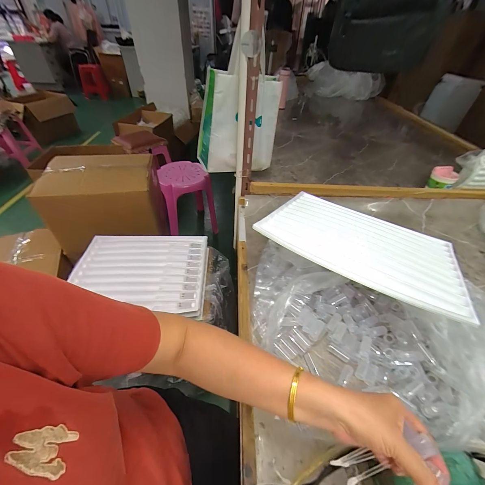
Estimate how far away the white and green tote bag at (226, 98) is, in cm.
68.1
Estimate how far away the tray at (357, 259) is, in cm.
52.6
